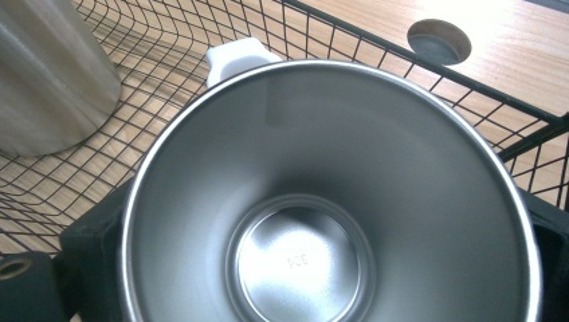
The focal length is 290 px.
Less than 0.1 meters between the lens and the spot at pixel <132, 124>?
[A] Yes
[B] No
B
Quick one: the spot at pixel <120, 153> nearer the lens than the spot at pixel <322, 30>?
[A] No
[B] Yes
B
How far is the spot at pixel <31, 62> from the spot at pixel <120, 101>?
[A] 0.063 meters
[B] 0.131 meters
A
